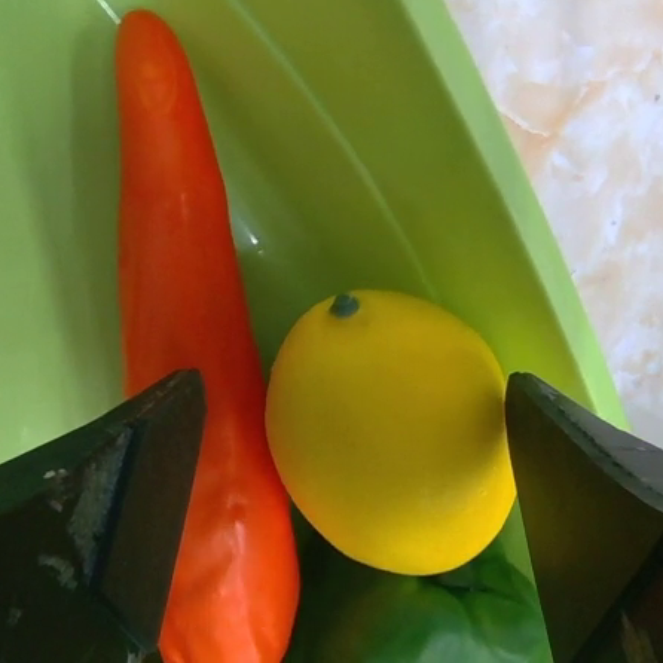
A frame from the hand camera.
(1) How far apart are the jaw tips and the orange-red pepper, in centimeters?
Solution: 4.4 cm
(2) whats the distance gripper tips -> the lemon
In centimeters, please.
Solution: 1.1 cm
